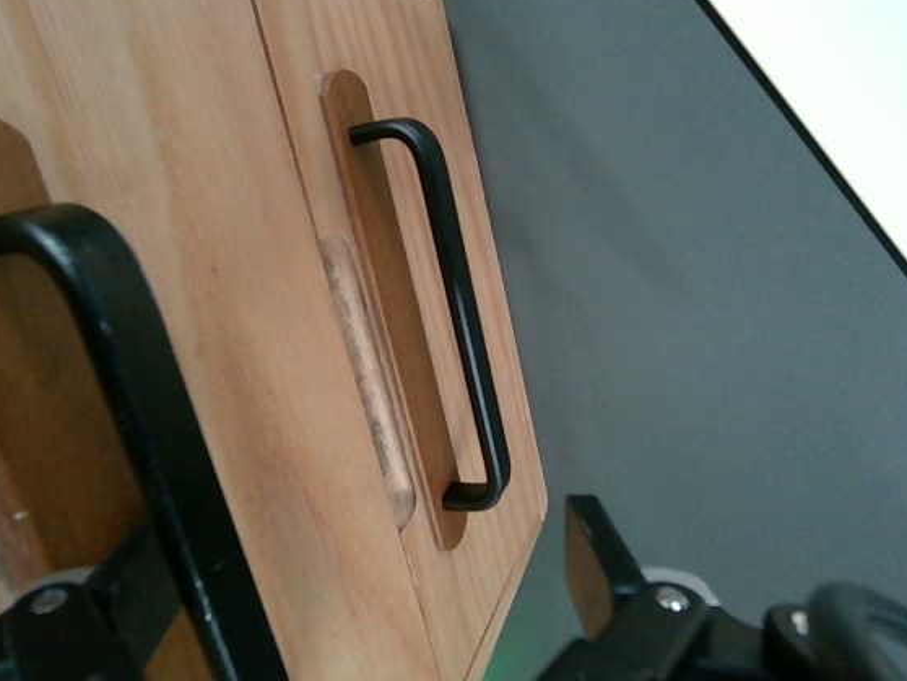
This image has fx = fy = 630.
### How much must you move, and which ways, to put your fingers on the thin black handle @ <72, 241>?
Move 4.7 centimetres left, 6.8 centimetres up and 4.3 centimetres back.

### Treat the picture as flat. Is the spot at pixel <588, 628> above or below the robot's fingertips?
The spot at pixel <588, 628> appears below the robot's fingertips in the picture.

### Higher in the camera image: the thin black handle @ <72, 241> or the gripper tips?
In the camera image, the thin black handle @ <72, 241> appears higher than the gripper tips.

